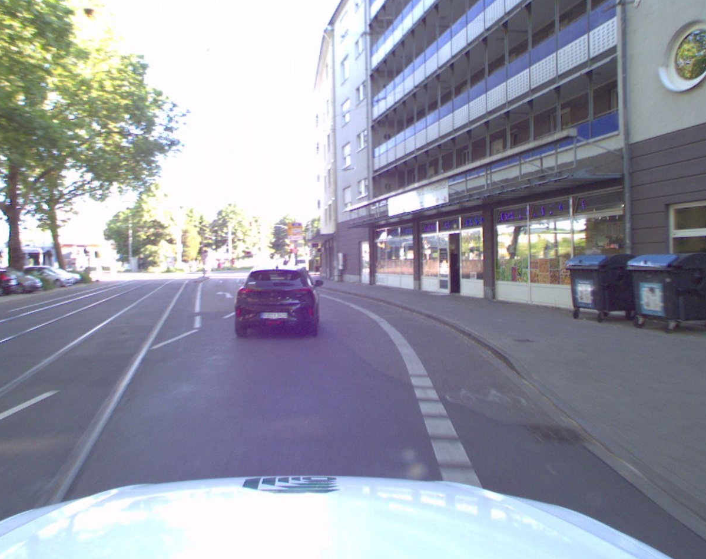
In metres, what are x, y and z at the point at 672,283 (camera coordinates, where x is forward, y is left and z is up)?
(11.10, -5.63, -0.05)

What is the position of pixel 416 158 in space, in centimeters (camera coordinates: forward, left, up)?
(2835, -289, 584)

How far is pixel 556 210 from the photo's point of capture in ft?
58.8

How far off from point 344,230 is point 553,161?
74.4ft

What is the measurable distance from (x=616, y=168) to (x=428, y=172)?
1121 centimetres

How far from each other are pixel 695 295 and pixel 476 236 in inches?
392

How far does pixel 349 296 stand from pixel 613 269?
14392 millimetres

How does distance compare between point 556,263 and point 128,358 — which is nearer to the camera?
point 128,358

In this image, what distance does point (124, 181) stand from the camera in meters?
46.9

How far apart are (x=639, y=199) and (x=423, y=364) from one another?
7489mm

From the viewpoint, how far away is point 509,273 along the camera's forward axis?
18877 mm

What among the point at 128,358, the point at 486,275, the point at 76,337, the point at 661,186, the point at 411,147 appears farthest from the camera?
the point at 411,147

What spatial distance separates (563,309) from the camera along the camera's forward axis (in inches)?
624

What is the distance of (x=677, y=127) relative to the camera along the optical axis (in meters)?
12.3

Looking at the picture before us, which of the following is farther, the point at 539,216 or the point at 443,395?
the point at 539,216

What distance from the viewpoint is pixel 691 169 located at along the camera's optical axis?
12.1 meters

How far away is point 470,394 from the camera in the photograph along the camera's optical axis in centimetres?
698

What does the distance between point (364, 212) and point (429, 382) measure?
86.0 ft

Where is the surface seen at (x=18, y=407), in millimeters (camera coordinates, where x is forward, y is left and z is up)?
(5863, 3669, -1372)

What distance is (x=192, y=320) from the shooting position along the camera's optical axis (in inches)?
582

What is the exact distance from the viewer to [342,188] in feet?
125

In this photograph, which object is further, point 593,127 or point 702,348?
point 593,127

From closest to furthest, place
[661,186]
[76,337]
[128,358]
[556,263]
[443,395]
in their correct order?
[443,395]
[128,358]
[76,337]
[661,186]
[556,263]
